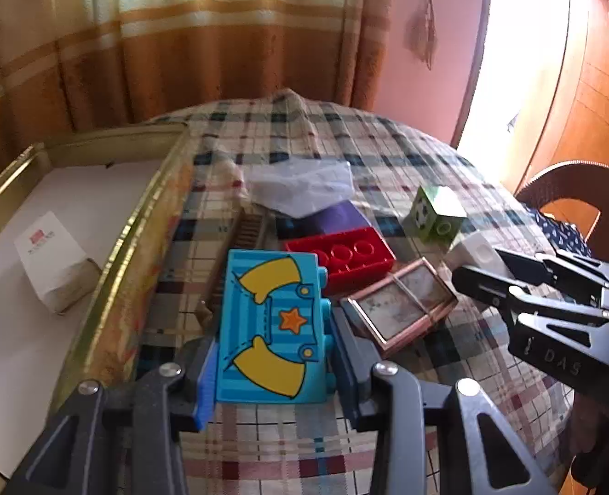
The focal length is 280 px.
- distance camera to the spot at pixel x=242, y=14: 0.444 metres
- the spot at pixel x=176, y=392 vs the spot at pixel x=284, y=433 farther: the spot at pixel x=284, y=433
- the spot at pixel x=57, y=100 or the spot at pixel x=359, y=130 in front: the spot at pixel x=359, y=130
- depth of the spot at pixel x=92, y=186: 0.200 metres
